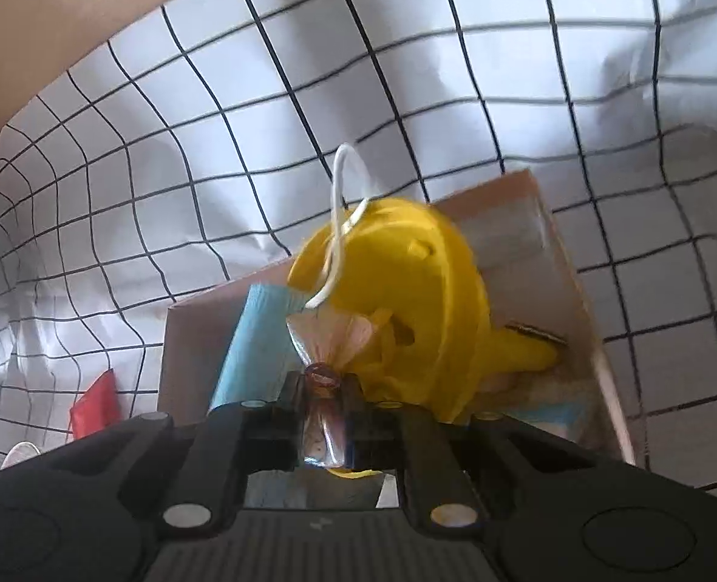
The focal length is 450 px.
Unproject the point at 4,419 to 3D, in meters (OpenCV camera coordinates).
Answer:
(-0.361, 0.140, 0.341)

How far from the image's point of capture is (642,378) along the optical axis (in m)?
0.160

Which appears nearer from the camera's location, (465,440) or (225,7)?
(465,440)

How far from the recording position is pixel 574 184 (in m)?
0.210

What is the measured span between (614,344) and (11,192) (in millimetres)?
434

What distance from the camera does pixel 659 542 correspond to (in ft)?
0.144

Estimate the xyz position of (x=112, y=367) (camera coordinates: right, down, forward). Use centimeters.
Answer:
(-19.5, 6.4, 31.6)

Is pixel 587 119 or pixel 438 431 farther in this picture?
pixel 587 119

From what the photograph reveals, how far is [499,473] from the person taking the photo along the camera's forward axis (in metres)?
0.069

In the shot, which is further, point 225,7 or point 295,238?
point 295,238

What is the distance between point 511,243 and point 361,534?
0.474ft

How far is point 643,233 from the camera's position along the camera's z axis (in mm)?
184

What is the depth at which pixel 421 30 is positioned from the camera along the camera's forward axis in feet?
0.574

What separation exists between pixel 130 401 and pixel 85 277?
0.329 feet

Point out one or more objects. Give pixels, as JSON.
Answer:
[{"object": "small clear pinkish pouch", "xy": [325, 346]}, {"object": "shallow cardboard box", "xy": [583, 292]}, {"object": "yellow soft toy", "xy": [393, 280]}]

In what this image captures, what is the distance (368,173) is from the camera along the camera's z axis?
0.223 metres

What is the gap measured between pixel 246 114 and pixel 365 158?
64 mm

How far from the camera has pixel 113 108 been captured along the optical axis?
0.219 meters
